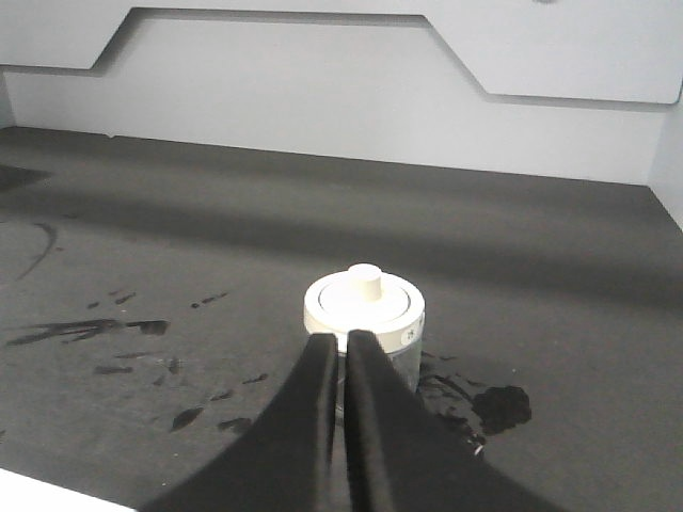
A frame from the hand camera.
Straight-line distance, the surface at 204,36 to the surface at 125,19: 152 millimeters.
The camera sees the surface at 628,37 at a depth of 738 millimeters.
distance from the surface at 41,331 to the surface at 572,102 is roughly 758 millimeters
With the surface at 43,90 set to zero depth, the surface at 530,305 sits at -571 millimeters.
